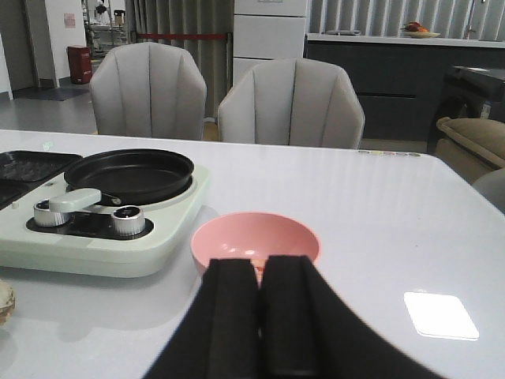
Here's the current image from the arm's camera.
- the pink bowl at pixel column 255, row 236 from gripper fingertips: 32.6 cm
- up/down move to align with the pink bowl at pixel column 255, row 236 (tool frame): down by 14.3 cm
